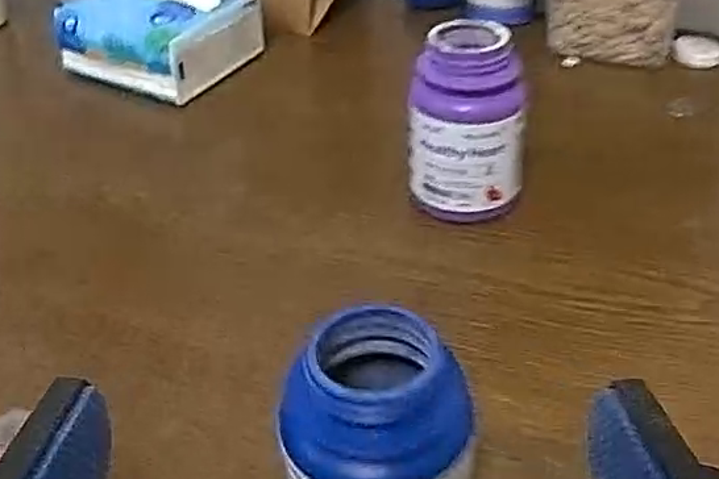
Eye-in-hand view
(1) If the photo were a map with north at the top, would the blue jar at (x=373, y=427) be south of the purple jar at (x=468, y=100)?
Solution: yes
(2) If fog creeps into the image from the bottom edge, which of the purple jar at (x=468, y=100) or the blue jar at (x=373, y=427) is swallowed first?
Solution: the blue jar
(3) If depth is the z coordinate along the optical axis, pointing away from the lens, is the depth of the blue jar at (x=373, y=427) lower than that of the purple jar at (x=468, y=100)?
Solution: yes
